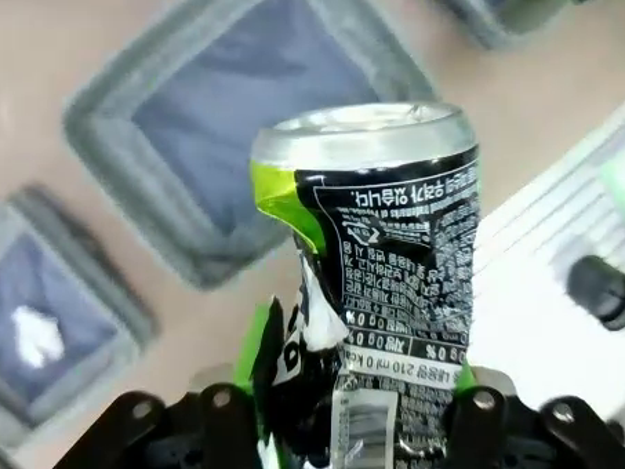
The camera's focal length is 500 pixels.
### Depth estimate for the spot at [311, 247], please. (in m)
Approximately 0.10 meters.

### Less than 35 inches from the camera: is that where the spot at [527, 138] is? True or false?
true

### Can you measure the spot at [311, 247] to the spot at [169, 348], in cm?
Roughly 49 centimeters in a straight line.

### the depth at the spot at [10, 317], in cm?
Roughly 53 centimeters.

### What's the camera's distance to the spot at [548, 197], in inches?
About 25 inches.

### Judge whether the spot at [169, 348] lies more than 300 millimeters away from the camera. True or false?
true

